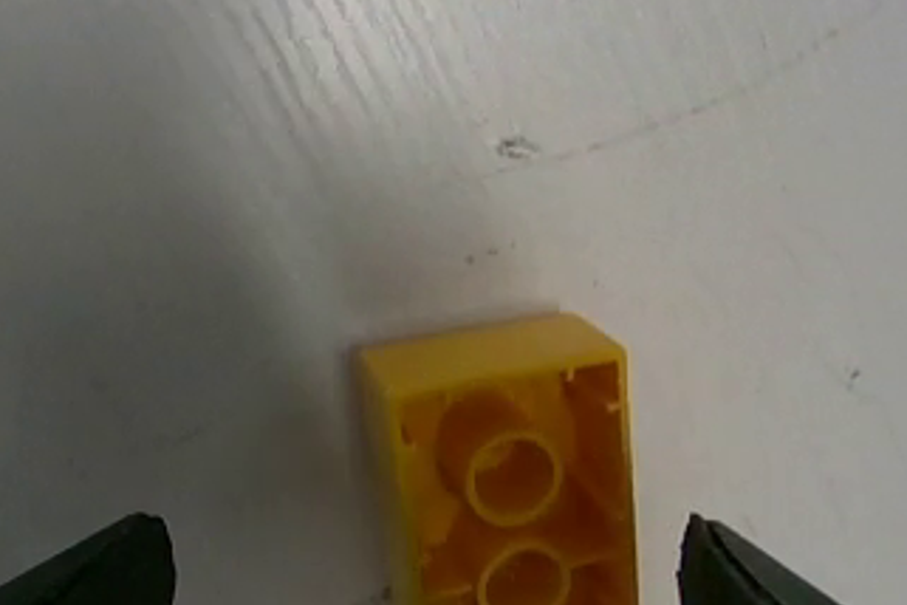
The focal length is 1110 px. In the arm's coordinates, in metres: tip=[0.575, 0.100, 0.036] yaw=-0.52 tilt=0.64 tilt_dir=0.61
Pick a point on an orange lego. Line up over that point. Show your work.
Orange lego: at (498, 422)
Spot straight below the gripper: (422, 541)
Error right in the picture ≈ 0.008 m
Error up in the picture ≈ 0.017 m
Picture right, in the arm's axes = (cos(yaw), sin(yaw)) = (cos(-0.52), sin(-0.52)) = (0.868, -0.497)
Picture up, in the arm's axes = (-sin(yaw), cos(yaw)) = (0.497, 0.868)
Move = error right * picture right + error up * picture up = 0.008 * (0.868, -0.497) + 0.017 * (0.497, 0.868) = (0.015, 0.011) m
Goal = tip + move = (0.575, 0.100) + (0.015, 0.011) = (0.590, 0.111) m
Distance to move = sqrt(0.015^2 + 0.011^2) = 0.019 m
Lined up before the move (within 0.02 m)? 0.019 < 0.02, so yes
